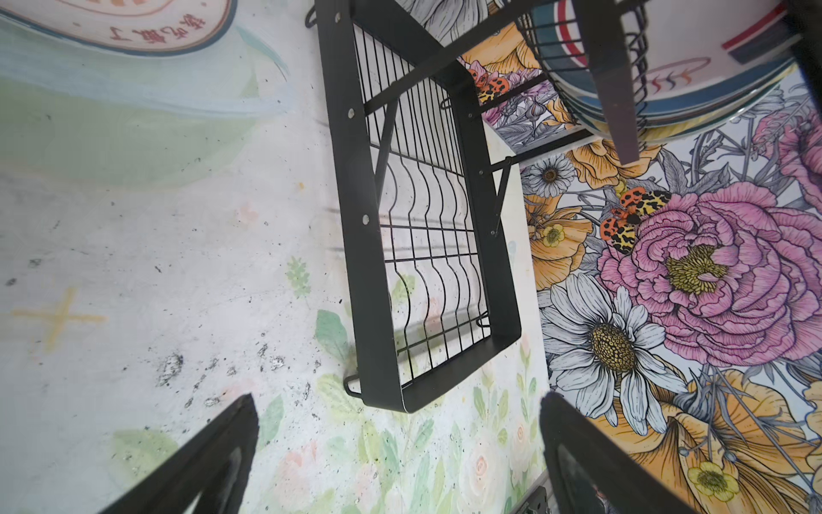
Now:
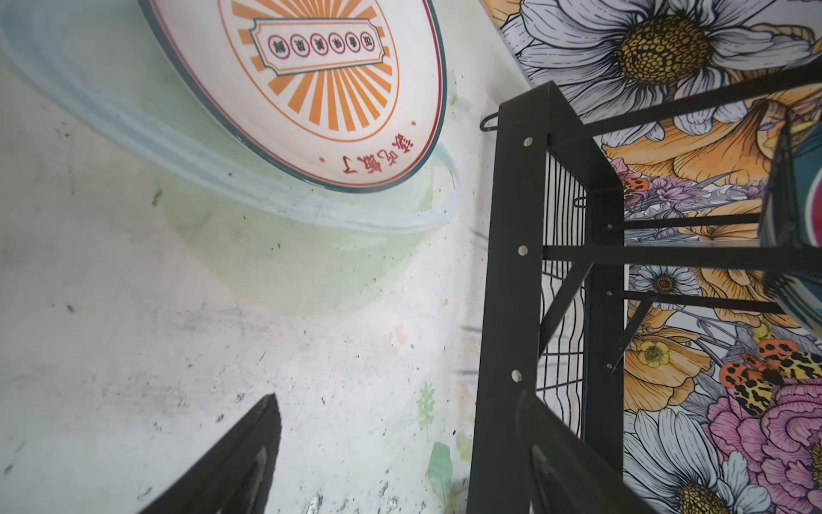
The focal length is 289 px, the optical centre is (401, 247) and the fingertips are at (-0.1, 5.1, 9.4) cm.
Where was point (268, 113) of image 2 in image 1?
out of view
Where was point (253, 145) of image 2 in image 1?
out of view
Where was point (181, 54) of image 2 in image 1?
out of view
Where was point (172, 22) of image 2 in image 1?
out of view
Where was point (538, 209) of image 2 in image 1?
[354, 71]
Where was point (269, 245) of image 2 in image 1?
[33, 115]
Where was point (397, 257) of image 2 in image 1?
[224, 140]
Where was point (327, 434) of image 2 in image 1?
[173, 300]
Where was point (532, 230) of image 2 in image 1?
[353, 92]
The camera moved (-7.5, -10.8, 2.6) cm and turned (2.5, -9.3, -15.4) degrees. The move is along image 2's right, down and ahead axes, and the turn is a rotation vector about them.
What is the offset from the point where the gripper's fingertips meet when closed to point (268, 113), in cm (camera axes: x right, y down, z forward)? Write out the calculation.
Match in image 1: out of view, so can't triangulate
Depth ≈ 16.3 cm
Right of the camera ≈ -7.5 cm
Down from the camera ≈ -7.0 cm
From the fingertips = (right, down, depth) − fingertips = (-7.5, -7.0, 16.3) − (-0.1, 5.1, 9.4) = (-7.4, -12.1, 6.9) cm
Is that point where the fingertips would close? no
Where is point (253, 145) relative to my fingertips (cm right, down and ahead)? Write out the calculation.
Match in image 1: out of view, so can't triangulate
Depth ≈ 14.2 cm
Right of the camera ≈ -7.2 cm
Down from the camera ≈ -4.7 cm
From the fingertips = (right, down, depth) − fingertips = (-7.2, -4.7, 14.2) − (-0.1, 5.1, 9.4) = (-7.1, -9.8, 4.8) cm
Is that point where the fingertips would close? no
